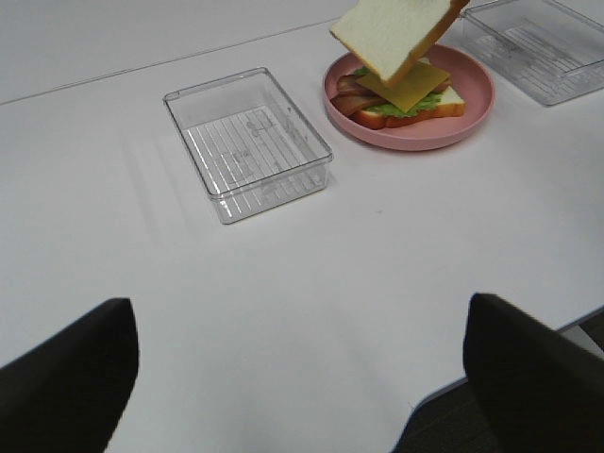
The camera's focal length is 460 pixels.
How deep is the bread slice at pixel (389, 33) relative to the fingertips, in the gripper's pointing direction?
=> ~432 millimetres
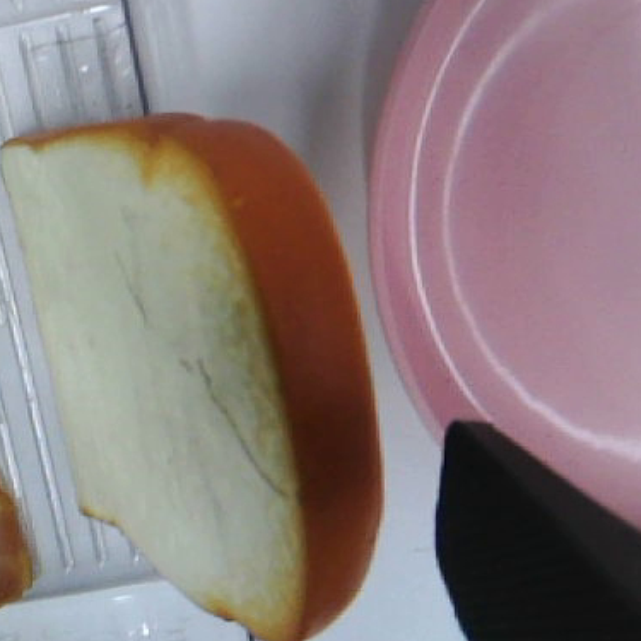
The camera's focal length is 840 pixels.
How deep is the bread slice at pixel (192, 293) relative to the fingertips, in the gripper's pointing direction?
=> ~29 millimetres
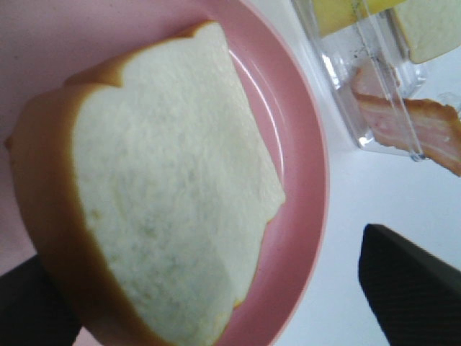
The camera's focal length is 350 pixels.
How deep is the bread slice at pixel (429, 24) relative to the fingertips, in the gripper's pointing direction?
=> ~188 millimetres
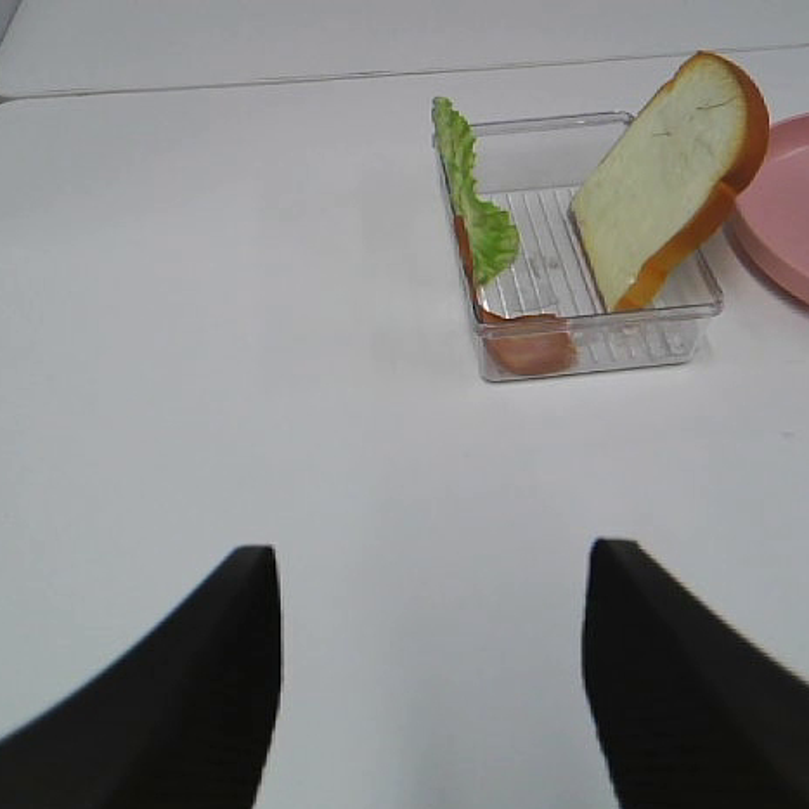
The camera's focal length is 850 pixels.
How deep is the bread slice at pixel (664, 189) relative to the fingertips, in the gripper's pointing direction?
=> ~383 millimetres
